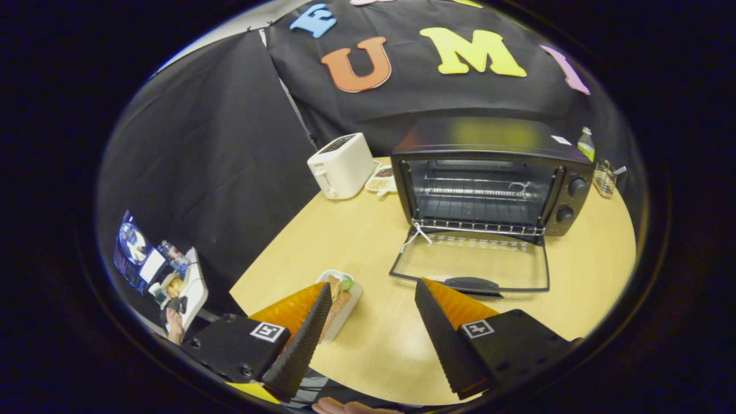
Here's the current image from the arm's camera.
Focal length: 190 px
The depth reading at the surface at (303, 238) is 0.470 m.
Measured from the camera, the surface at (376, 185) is 0.545 m away.
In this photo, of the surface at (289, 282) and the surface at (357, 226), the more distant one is the surface at (357, 226).
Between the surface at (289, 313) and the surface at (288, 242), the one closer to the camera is the surface at (289, 313).
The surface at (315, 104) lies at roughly 0.693 m from the camera.
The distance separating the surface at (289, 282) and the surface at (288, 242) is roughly 0.160 m.
